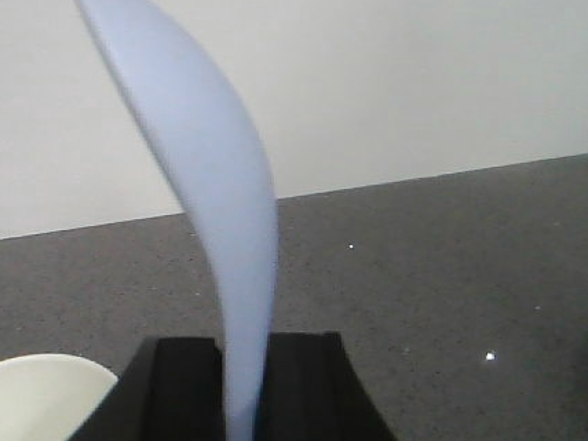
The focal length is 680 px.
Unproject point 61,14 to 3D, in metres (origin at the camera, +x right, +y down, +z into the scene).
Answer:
(-0.203, -0.180, 0.584)

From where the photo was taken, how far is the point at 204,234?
90mm

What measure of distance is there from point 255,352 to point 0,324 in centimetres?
49.8

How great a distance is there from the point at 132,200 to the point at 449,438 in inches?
15.33

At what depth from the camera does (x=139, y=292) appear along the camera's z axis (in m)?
0.576

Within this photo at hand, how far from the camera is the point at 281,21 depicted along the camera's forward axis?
25.48 inches

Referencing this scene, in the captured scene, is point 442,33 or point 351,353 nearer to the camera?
point 351,353

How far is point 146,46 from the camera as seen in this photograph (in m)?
0.091

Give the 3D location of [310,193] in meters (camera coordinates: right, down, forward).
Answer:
(0.018, -0.029, 0.742)

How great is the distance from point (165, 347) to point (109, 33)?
49 millimetres

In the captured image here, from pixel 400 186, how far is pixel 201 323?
12.17 inches

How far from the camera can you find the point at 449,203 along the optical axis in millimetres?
718

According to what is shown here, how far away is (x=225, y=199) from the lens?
92 mm

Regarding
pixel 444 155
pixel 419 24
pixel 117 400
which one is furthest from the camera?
pixel 444 155

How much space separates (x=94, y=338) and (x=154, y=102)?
467mm

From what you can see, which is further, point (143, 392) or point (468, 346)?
point (468, 346)

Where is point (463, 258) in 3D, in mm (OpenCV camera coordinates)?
(150, 34, 624)

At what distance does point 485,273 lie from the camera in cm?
60.2

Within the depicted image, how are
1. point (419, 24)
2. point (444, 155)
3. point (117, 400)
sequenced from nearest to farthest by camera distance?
1. point (117, 400)
2. point (419, 24)
3. point (444, 155)

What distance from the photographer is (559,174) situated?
77.7cm

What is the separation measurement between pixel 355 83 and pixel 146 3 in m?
0.615

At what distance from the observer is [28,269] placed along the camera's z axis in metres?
0.607

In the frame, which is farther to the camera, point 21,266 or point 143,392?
point 21,266
